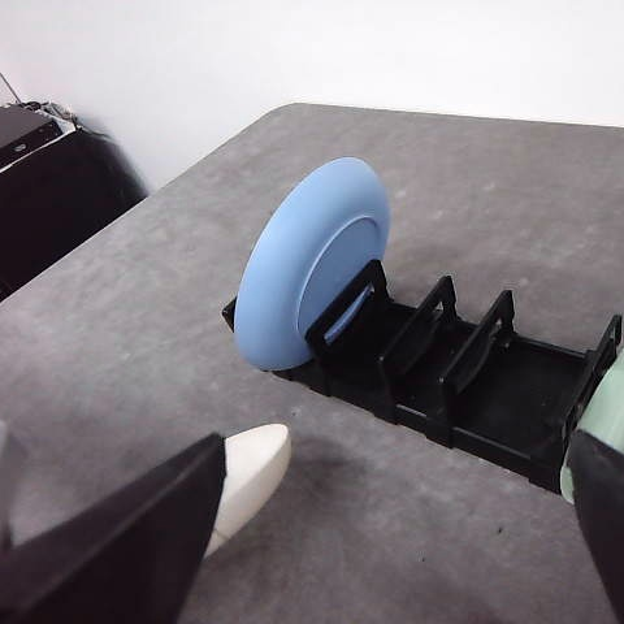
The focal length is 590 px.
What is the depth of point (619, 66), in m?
0.684
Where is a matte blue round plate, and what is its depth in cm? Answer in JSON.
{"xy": [328, 228], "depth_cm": 44.5}
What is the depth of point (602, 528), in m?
0.106
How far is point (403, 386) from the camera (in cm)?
49.2
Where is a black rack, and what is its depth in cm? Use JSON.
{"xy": [493, 393], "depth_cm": 48.0}
